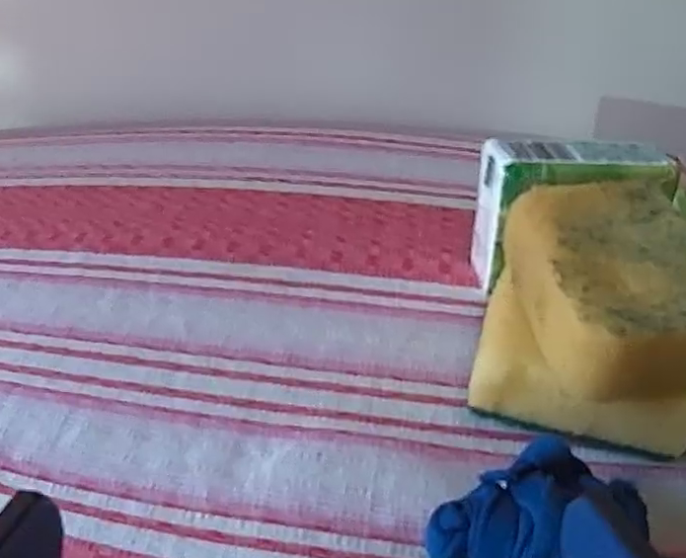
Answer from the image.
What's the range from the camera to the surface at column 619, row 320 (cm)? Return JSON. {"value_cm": 12.8}
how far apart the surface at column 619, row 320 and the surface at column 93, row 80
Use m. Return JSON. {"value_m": 0.297}
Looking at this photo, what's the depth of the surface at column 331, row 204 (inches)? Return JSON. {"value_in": 9.8}
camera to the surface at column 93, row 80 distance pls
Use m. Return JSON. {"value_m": 0.309}
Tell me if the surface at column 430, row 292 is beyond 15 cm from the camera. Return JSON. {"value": true}
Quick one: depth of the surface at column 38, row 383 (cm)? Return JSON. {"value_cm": 17.6}
